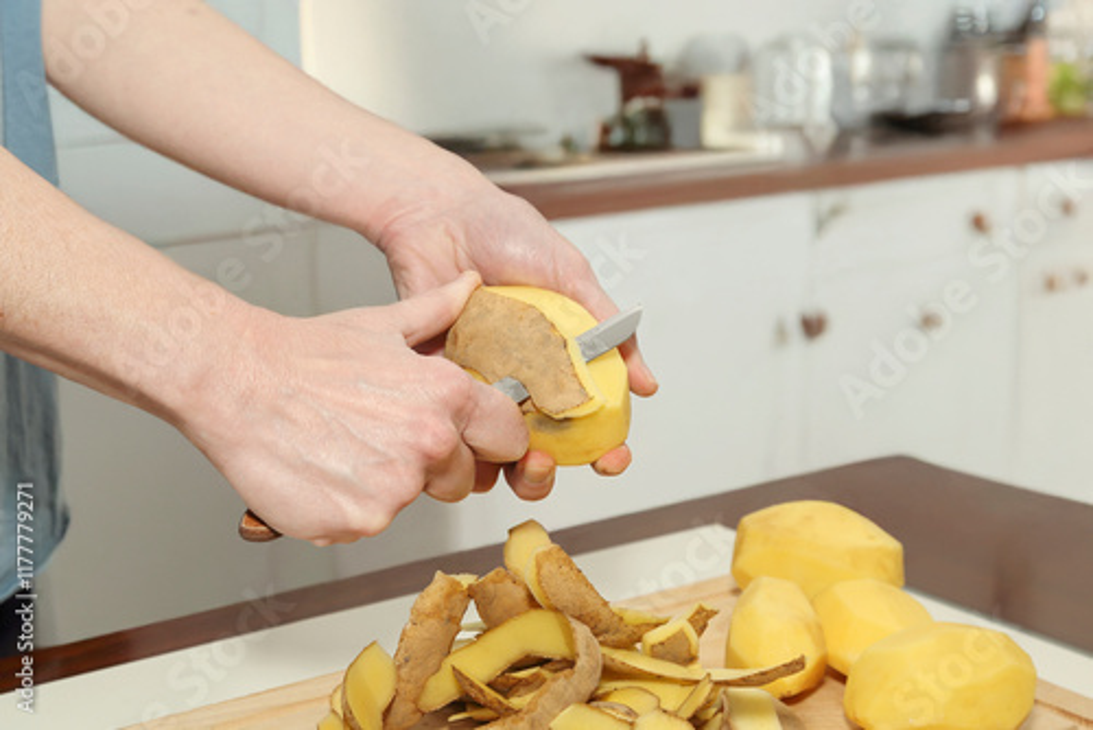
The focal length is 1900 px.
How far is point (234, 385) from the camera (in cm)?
63.3
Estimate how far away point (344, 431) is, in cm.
64.5
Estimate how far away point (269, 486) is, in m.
0.642
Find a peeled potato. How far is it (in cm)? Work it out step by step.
Position in the image: (547, 368)
Edges: (475, 291), (619, 444)
Size in the image = √((619 - 475)² + (444 - 291)²) = 210 px
True size ≈ 8.0 cm
Distance from the camera = focal length · true size / size in the image = 1900 · 8.0 / 210 = 72.4 cm
